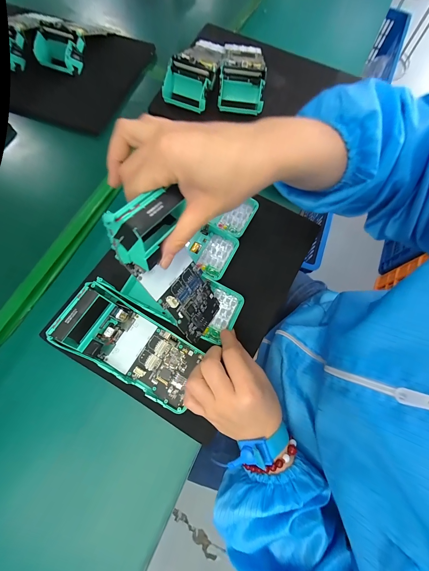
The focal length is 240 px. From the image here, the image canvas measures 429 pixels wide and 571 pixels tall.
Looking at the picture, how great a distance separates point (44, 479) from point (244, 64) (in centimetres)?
120.2

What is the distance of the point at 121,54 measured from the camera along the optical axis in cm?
45.7

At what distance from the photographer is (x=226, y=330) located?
296 mm

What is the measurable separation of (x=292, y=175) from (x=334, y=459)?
25.8cm

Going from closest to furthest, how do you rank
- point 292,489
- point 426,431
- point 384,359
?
point 426,431 < point 384,359 < point 292,489

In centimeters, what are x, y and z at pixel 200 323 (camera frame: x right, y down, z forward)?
(-1.7, 4.7, 29.0)

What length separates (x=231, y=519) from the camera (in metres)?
0.236

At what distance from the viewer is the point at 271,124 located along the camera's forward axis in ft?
0.641

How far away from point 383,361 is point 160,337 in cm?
23.1

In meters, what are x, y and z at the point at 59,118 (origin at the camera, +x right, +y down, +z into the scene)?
(-0.259, -0.279, 0.398)

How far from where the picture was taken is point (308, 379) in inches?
12.72

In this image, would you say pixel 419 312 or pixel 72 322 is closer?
pixel 419 312

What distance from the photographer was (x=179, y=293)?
265 millimetres

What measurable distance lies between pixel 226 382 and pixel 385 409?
13.2cm

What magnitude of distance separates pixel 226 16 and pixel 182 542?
7.808 feet

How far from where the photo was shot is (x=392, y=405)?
0.570 feet

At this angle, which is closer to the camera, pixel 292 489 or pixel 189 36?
pixel 292 489

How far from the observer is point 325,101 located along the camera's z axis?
21.7 centimetres

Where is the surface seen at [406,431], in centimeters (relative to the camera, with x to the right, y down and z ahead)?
(13.0, 9.9, 16.2)

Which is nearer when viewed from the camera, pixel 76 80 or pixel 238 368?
pixel 238 368

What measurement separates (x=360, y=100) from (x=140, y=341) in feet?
1.071

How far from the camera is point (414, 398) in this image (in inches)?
6.42

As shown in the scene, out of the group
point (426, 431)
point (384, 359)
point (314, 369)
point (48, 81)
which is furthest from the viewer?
point (48, 81)
